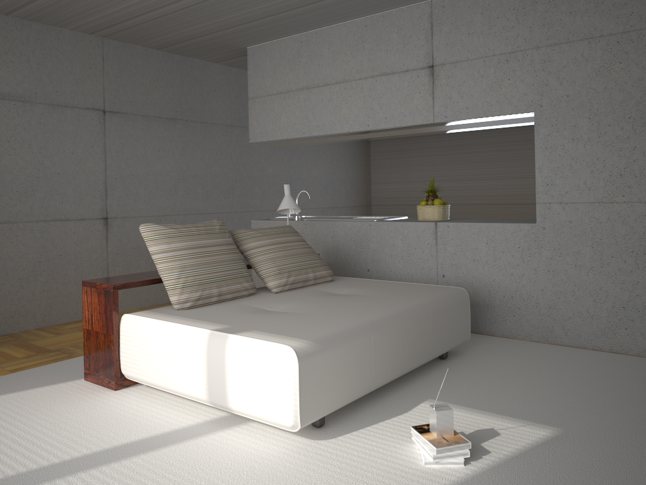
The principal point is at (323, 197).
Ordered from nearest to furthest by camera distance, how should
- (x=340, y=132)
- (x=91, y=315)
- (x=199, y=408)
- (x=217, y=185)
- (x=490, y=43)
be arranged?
1. (x=199, y=408)
2. (x=91, y=315)
3. (x=490, y=43)
4. (x=340, y=132)
5. (x=217, y=185)

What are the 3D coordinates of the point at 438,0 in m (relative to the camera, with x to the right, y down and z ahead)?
(1.09, -1.88, 5.30)

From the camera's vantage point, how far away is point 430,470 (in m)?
2.59

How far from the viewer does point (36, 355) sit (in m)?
4.70

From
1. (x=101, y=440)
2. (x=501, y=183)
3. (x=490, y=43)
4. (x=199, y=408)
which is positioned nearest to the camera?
(x=101, y=440)

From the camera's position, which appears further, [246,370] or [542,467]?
[246,370]

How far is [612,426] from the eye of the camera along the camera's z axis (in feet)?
9.93

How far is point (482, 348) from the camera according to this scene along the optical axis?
4614 millimetres

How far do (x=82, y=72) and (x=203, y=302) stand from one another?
11.6ft

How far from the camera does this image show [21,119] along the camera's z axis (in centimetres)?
562

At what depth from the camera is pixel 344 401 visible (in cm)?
313

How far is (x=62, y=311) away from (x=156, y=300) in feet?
3.85

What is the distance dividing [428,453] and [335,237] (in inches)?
139

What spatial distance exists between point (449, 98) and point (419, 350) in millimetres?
2497

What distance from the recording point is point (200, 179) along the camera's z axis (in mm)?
7414

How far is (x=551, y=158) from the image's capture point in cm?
468

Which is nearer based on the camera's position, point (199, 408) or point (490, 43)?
point (199, 408)

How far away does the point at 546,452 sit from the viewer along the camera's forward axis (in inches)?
108

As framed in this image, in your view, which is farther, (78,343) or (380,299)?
(78,343)

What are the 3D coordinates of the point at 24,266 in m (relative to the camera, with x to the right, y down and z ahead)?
(-3.01, 0.69, 5.62)

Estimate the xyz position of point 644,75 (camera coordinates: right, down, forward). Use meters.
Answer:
(2.45, -0.93, 4.25)

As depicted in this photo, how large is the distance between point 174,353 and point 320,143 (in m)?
4.16

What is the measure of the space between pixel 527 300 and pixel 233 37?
13.9 ft
